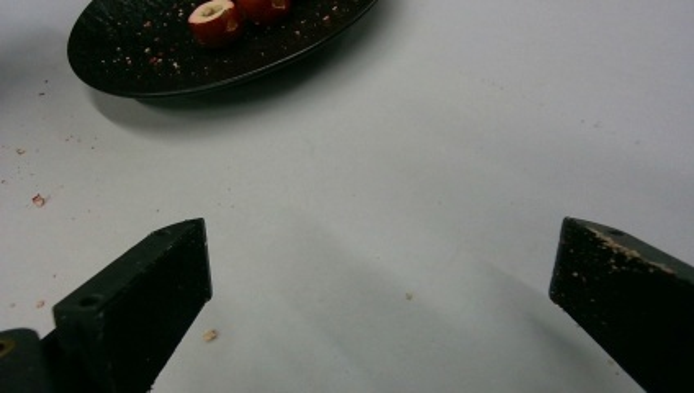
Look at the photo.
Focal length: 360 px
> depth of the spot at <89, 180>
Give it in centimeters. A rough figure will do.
18 centimeters
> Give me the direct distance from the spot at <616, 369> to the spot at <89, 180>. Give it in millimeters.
224 millimeters
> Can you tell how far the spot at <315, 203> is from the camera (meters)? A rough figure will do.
0.14 meters
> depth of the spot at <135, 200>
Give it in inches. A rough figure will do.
6 inches
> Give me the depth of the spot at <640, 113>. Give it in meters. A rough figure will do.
0.14 meters
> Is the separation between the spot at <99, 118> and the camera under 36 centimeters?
Yes
